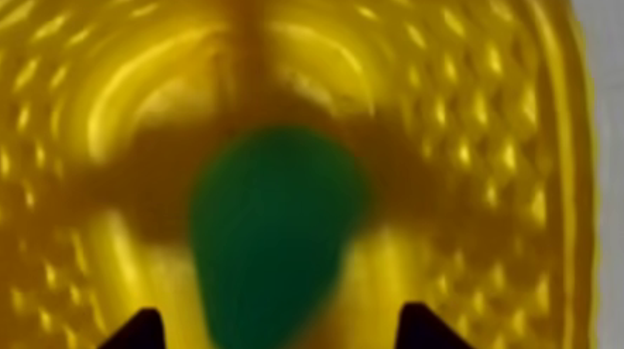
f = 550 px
What is the distance between the camera and the spot at pixel x=27, y=280?
[A] 160 mm [B] 97 mm [C] 263 mm [D] 59 mm
A
What is the distance between the camera and the spot at pixel x=360, y=16?
[A] 919 mm [B] 429 mm [C] 1966 mm [D] 201 mm
D
What is the distance between the camera and the spot at pixel x=260, y=197?
[A] 220 mm [B] 425 mm [C] 822 mm
A
What is the distance between the camera and the spot at pixel x=497, y=345?
[A] 185 mm [B] 415 mm [C] 277 mm [D] 123 mm
A
What is the distance between the camera and the spot at pixel x=268, y=280?
[A] 130 mm [B] 223 mm
B
What is the distance between the camera and the spot at pixel x=393, y=260?
[A] 127 mm [B] 38 mm [C] 69 mm [D] 234 mm
D
